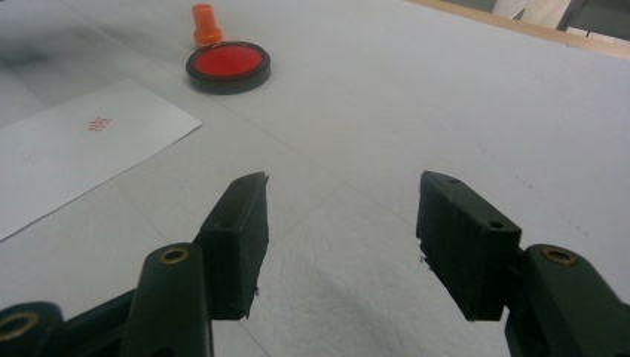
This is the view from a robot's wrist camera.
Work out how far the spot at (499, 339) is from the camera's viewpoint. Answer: 12.8 centimeters
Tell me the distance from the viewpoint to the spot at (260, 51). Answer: 27.7 centimeters
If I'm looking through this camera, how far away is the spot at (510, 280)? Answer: 6.9 centimeters
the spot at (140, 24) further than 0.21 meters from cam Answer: yep
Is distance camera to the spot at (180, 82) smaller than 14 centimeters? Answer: nope
